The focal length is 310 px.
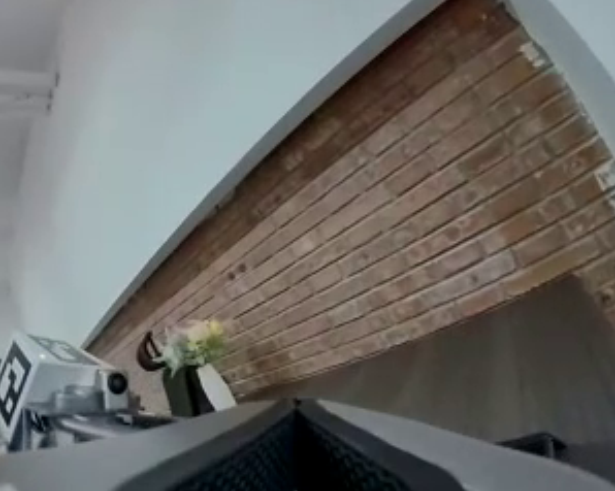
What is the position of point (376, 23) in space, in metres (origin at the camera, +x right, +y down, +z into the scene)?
(0.143, -0.457, 0.560)

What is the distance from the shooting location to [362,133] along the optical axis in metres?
0.750

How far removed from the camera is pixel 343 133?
77.3 cm

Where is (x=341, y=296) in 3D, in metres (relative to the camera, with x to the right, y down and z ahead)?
(0.097, 0.143, 0.873)

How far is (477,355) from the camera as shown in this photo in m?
0.524

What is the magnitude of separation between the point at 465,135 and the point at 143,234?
1.092 metres

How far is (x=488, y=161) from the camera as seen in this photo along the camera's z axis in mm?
619

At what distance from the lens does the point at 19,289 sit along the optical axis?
2.689 meters

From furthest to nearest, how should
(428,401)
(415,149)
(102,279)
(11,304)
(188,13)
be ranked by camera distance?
(11,304) > (102,279) > (188,13) > (415,149) > (428,401)

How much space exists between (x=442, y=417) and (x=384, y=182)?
532 millimetres

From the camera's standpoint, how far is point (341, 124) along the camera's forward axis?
77.2 centimetres

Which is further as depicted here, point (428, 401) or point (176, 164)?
point (176, 164)

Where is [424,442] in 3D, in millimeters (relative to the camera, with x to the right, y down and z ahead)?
(32, 54, 74)

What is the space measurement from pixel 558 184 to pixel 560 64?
246 millimetres

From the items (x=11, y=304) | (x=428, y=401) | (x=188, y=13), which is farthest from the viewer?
(x=11, y=304)

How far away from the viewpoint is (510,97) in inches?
22.25

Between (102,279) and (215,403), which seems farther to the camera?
(102,279)

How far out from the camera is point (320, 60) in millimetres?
637

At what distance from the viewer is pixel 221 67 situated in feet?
2.524

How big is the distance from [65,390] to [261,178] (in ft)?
2.695

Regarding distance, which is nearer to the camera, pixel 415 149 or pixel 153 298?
pixel 415 149

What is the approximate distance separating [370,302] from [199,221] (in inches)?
24.08

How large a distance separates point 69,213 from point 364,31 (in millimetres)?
1699
